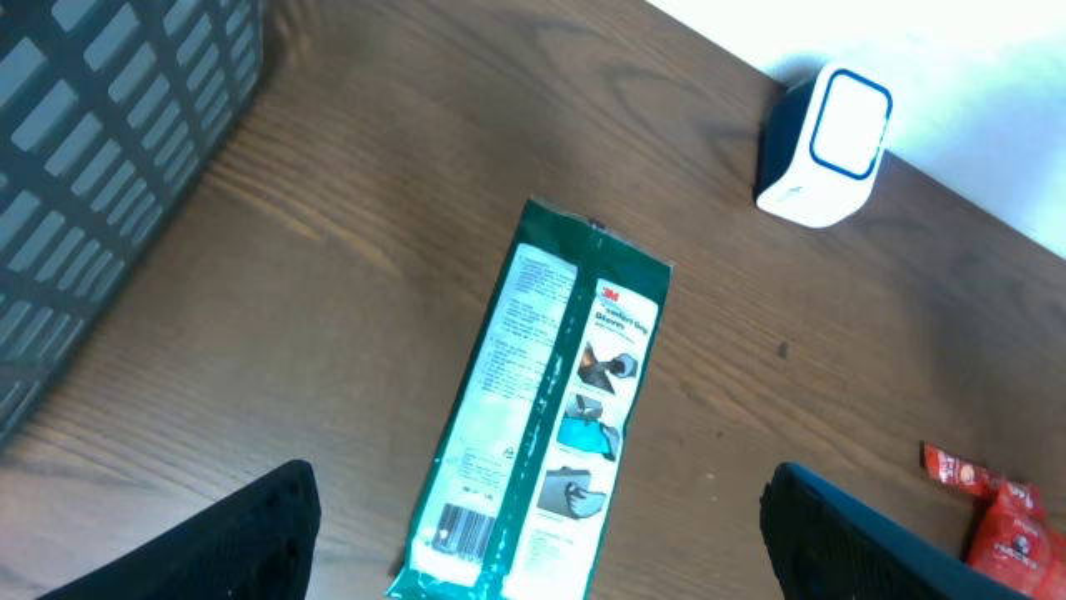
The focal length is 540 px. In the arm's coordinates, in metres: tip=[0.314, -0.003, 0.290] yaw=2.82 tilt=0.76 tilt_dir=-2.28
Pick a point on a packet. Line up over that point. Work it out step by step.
Packet: pixel (508, 524)
Spot straight below the gripper: (384, 443)
Gap right in the image ≈ 0.085 m
Gap up in the image ≈ -0.052 m
Image right, in the arm's axes = (cos(yaw), sin(yaw)) = (cos(2.82), sin(2.82)) = (-0.949, 0.316)
Image up, in the arm's axes = (-sin(yaw), cos(yaw)) = (-0.316, -0.949)
Move = gap right × image right + gap up × image up = 0.085 × (-0.949, 0.316) + (-0.052) × (-0.316, -0.949) = (-0.064, 0.076) m
Target = tip + move = (0.314, -0.003) + (-0.064, 0.076) = (0.250, 0.073) m
Length of the move = √((-0.064)² + 0.076²) = 0.099 m
Lined up to begin with (within 0.02 m)? 0.099 ≥ 0.02, so no
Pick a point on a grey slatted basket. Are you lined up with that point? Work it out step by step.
Grey slatted basket: pixel (130, 72)
Spot straight below the gripper: (384, 443)
Gap right in the image ≈ -0.122 m
Gap up in the image ≈ 0.144 m
Image right, in the arm's axes = (cos(yaw), sin(yaw)) = (cos(2.82), sin(2.82)) = (-0.949, 0.316)
Image up, in the arm's axes = (-sin(yaw), cos(yaw)) = (-0.316, -0.949)
Move = gap right × image right + gap up × image up = -0.122 × (-0.949, 0.316) + 0.144 × (-0.316, -0.949) = (0.070, -0.175) m
Target = tip + move = (0.314, -0.003) + (0.070, -0.175) = (0.384, -0.178) m
Length of the move = √(0.070² + (-0.175)²) = 0.188 m
Lined up (within 0.02 m)? 0.188 ≥ 0.02, so no
